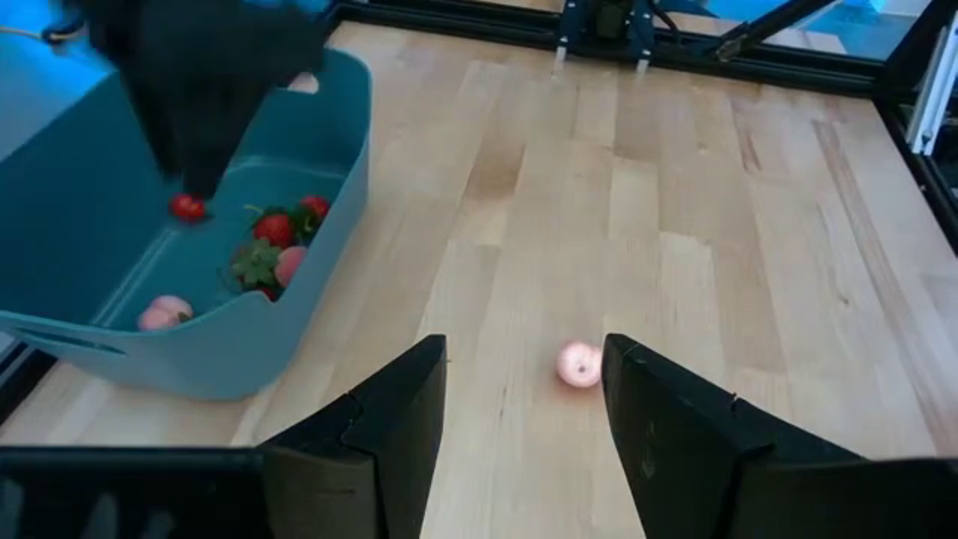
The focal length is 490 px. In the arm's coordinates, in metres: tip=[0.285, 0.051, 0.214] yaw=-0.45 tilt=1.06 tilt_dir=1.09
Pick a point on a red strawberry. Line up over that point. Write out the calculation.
Red strawberry: at (274, 229)
Where the gripper would land: below the image
Gap right in the image: about -0.169 m
Gap up in the image: about 0.224 m
Image right, in the arm's axes = (cos(yaw), sin(yaw)) = (cos(-0.45), sin(-0.45)) = (0.900, -0.435)
Image up, in the arm's axes = (-sin(yaw), cos(yaw)) = (0.435, 0.900)
Move = gap right * image right + gap up * image up = -0.169 * (0.900, -0.435) + 0.224 * (0.435, 0.900) = (-0.055, 0.275) m
Target = tip + move = (0.285, 0.051) + (-0.055, 0.275) = (0.230, 0.326) m
Distance to move = sqrt((-0.055)^2 + 0.275^2) = 0.280 m
Already lined up (within 0.02 m)? 0.280 >= 0.02, so no
